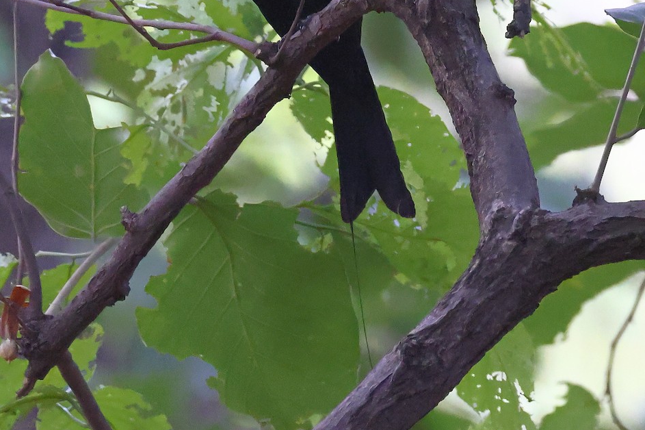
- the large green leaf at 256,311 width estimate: 6.8 inches.
